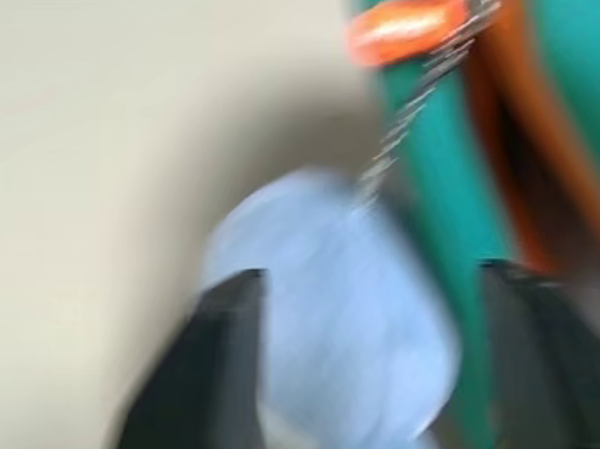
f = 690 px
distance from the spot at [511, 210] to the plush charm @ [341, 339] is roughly 6.1 centimeters
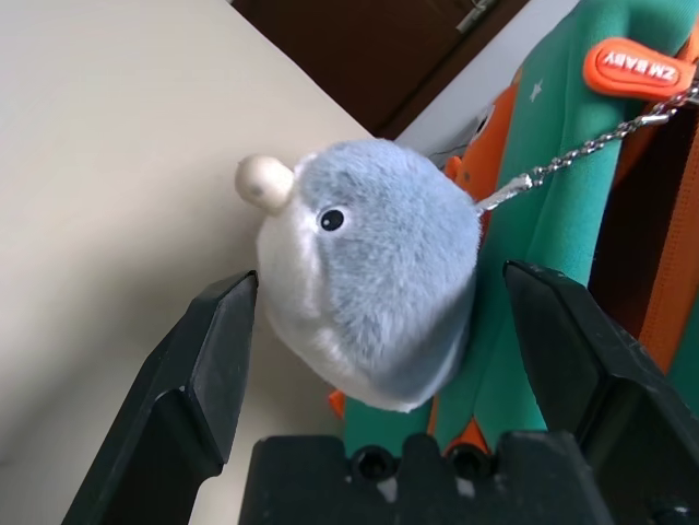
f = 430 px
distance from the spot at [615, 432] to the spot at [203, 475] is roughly 7.8 centimeters
